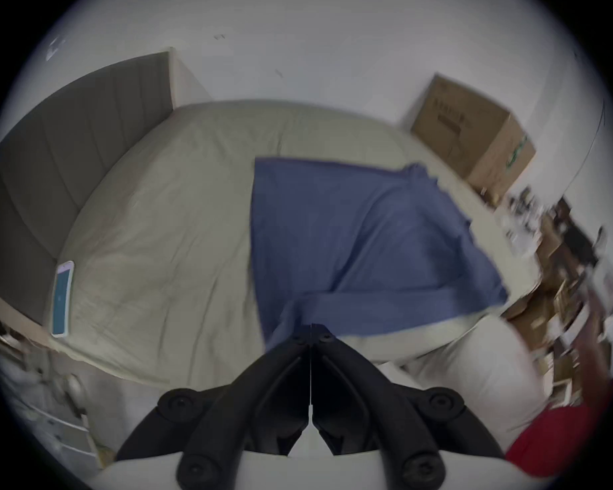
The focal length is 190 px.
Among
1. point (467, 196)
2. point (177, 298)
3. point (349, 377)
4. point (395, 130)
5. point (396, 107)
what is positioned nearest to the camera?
point (349, 377)

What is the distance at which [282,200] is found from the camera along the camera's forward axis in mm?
313

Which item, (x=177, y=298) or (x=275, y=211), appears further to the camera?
(x=275, y=211)

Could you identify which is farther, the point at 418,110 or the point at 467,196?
the point at 418,110

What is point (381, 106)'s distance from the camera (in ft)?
3.080

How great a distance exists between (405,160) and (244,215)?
564 millimetres

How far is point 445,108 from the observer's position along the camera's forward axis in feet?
2.341

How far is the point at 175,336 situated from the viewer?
0.175 meters

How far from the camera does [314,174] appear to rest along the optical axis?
364mm

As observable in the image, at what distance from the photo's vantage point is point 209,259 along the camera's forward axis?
0.792 feet

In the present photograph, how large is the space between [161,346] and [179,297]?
0.069 meters

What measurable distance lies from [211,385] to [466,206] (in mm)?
866

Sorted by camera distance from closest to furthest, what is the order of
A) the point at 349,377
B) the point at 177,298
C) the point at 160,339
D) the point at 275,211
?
the point at 349,377, the point at 160,339, the point at 177,298, the point at 275,211

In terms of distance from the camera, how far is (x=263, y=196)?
313 mm

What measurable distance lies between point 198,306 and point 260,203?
18.7cm

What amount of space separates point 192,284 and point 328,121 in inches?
24.97

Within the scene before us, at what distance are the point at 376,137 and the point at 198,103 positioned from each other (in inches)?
26.63

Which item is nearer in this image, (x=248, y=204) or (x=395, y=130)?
(x=248, y=204)

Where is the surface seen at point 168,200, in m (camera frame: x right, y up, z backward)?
(-0.245, 0.080, -0.273)

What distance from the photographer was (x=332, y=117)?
1.960ft

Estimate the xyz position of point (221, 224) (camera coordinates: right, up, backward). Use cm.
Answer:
(-13.2, 3.3, -27.4)

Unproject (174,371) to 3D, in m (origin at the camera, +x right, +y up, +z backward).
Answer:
(-0.155, -0.146, -0.152)

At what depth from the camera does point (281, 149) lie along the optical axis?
1.335 ft
